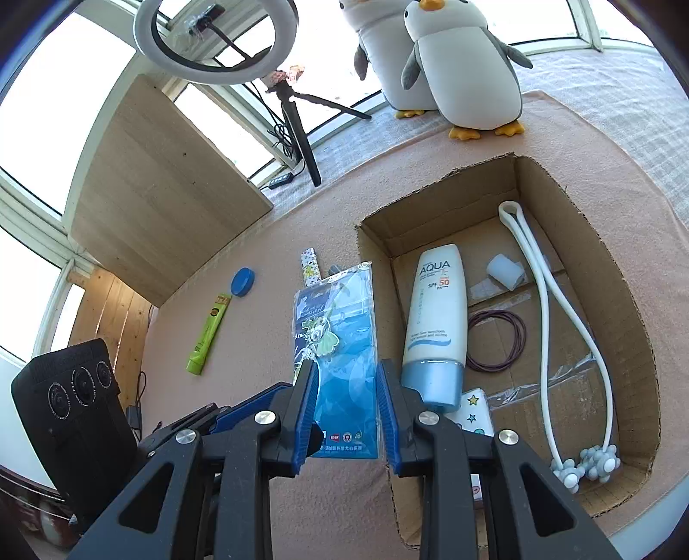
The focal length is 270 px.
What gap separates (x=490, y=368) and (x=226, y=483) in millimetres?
189

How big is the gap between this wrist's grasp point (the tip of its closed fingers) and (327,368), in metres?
0.01

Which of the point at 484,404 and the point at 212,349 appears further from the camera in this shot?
the point at 212,349

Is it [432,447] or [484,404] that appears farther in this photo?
[484,404]

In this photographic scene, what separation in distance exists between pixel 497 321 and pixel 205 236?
571 mm

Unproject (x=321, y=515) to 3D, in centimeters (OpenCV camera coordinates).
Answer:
(-2.3, 21.2, 19.6)

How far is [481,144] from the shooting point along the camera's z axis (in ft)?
0.88

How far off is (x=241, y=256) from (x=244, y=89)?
1.142ft

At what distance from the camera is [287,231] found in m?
0.42

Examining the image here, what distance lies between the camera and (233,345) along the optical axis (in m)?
0.38

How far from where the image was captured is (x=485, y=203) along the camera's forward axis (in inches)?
8.31

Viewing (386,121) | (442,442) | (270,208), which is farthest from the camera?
(270,208)

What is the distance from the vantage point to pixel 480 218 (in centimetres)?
22.3

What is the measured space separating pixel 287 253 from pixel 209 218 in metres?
0.25

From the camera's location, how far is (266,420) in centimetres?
7.7

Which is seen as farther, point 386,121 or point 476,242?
point 386,121

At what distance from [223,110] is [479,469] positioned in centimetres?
61.1

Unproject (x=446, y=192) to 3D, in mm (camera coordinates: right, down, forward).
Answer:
(87, -92, 206)

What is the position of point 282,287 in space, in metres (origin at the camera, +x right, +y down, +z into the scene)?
(-0.087, -0.017, 0.361)

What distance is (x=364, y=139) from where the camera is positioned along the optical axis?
419mm

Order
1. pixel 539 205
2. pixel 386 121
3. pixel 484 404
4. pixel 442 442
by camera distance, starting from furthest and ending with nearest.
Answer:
pixel 386 121 → pixel 539 205 → pixel 484 404 → pixel 442 442

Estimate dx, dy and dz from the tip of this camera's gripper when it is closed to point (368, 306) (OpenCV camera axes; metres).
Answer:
(0.011, -0.032, 0.009)

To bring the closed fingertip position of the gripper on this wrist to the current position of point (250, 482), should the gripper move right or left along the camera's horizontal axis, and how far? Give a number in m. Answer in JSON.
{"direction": "left", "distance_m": 0.025}

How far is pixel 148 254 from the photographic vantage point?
0.54m

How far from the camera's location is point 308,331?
0.493ft

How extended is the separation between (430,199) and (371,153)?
233 millimetres

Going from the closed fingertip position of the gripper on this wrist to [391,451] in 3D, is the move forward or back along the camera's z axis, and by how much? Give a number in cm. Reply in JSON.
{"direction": "back", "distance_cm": 5.8}
